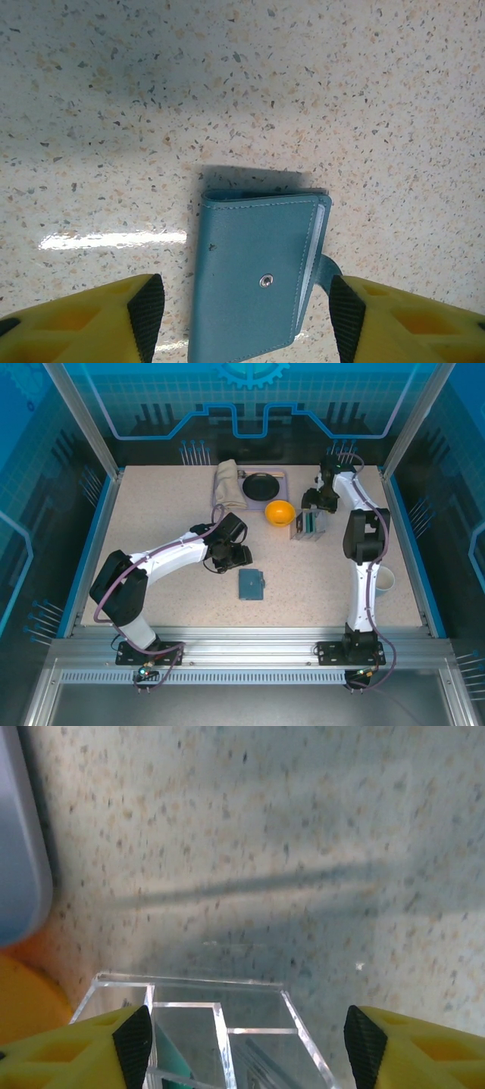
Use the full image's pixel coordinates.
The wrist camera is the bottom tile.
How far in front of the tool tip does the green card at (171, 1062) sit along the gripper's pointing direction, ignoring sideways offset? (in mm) roughly 28mm
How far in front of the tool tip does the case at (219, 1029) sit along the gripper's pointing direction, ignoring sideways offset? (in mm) roughly 36mm
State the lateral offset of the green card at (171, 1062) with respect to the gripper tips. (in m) left by 0.037m
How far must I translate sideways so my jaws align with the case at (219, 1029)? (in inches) left by 0.5in
